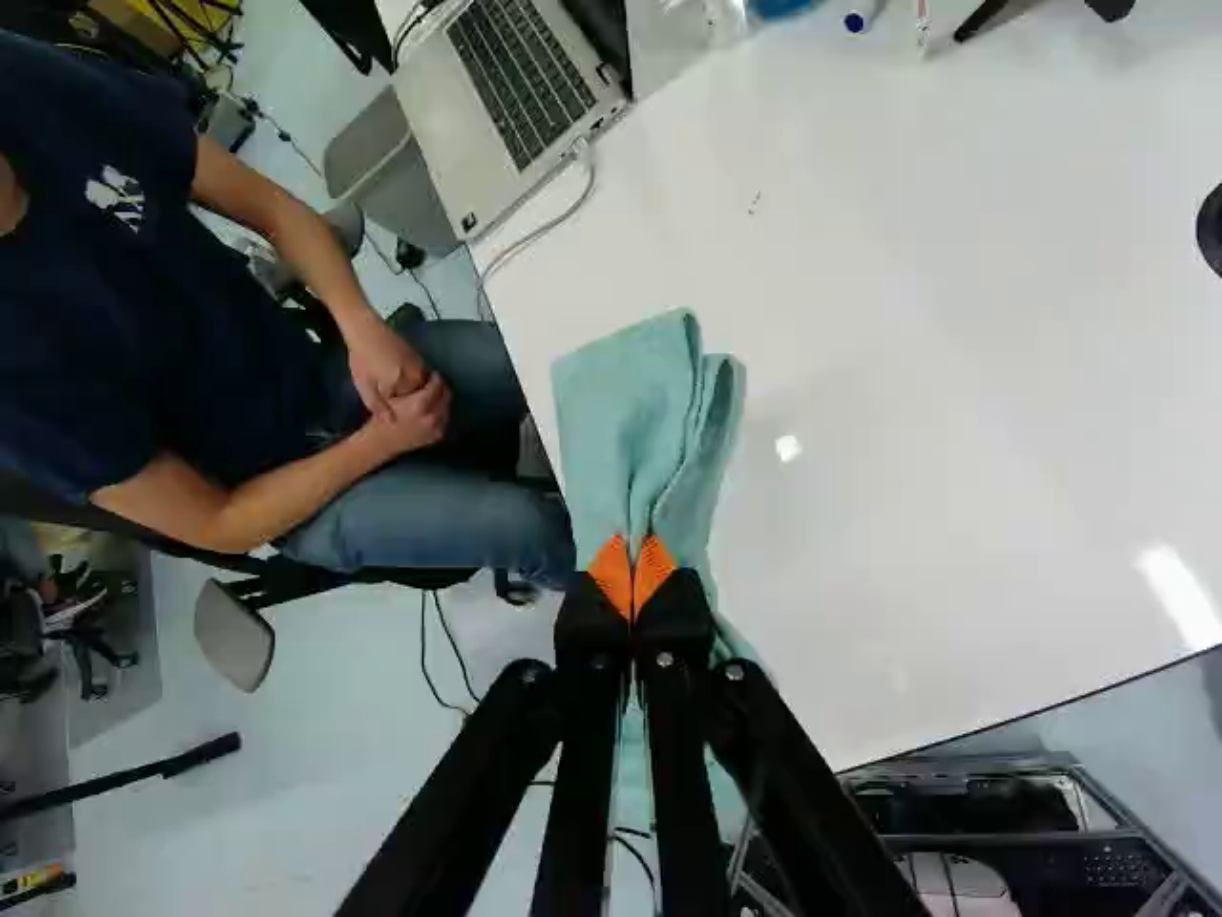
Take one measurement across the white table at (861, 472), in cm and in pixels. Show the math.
Actual size: about 54.9 cm
Opposite edges: (851, 38), (868, 758)
Size in the image = sqrt((868 - 851)^2 + (758 - 38)^2) = 720 px
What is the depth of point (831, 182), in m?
0.36
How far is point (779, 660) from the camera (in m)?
0.33
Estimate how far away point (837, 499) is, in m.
0.33
